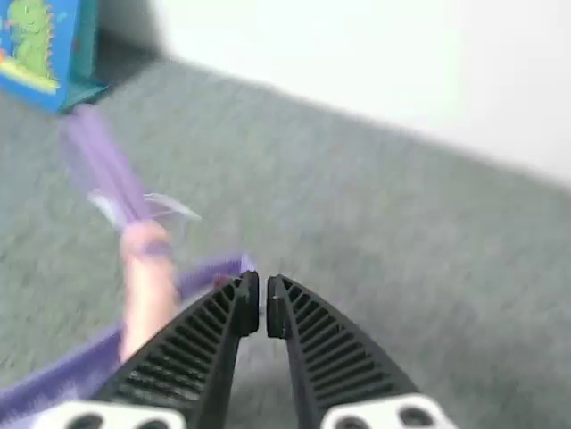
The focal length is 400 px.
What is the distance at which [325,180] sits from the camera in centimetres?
44.3

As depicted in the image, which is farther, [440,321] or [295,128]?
[295,128]

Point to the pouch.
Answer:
(215, 269)

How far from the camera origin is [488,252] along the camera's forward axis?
37.8 cm

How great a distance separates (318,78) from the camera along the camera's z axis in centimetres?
46.4

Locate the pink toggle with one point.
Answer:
(150, 269)

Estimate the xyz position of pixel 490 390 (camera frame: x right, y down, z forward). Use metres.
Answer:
(0.162, 0.139, 0.314)

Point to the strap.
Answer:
[105, 171]

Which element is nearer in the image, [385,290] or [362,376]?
[362,376]

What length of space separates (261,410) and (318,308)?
23.8 cm

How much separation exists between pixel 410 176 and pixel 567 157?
0.144 m

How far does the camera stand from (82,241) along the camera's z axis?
0.409 m

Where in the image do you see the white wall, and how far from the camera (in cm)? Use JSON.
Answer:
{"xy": [375, 63], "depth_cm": 41.4}

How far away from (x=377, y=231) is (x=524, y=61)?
7.62 inches

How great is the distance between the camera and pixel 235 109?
51.2 centimetres

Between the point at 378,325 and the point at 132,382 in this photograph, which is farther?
the point at 378,325

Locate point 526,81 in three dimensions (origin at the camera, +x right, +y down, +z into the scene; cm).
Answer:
(21.7, -11.3, 35.8)

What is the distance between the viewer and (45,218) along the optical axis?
1.395 ft

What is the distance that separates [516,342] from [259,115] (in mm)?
358

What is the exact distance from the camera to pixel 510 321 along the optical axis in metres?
0.342

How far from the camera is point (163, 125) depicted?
1.663 ft
